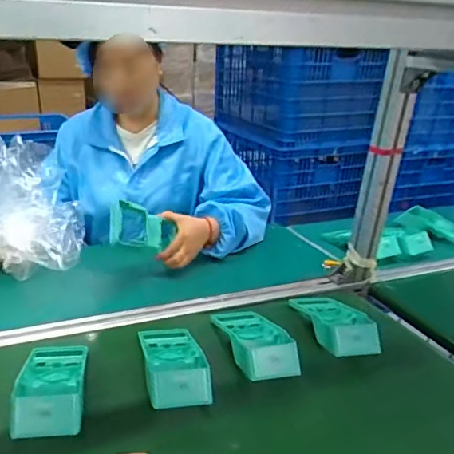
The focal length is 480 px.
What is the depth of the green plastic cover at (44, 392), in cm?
63.8
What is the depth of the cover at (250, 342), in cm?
74.7
